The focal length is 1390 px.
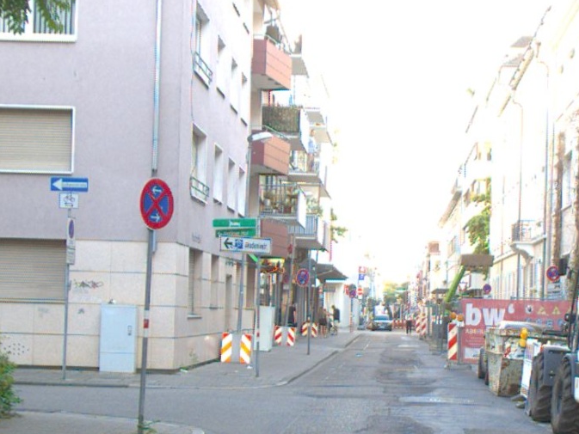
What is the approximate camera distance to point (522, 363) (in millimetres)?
26139

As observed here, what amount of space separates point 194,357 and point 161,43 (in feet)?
23.4

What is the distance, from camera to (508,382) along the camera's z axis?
26.6m

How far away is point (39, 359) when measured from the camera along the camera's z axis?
3083 cm

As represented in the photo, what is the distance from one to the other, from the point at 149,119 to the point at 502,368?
9.77 m

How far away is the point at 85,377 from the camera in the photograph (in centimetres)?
2802

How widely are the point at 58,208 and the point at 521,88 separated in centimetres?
4837

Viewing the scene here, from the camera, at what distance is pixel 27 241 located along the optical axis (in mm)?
31205

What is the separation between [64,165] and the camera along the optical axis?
31134 mm

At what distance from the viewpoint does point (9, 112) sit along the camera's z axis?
3138 centimetres

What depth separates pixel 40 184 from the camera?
31.0 metres

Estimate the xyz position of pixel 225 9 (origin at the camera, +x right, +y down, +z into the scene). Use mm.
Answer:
(-1728, -5410, 38617)

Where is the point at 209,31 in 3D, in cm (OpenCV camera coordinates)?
(-199, -445, 3544)

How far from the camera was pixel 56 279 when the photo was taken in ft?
102

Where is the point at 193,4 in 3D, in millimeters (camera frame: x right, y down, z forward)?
(-2208, -4661, 32533)
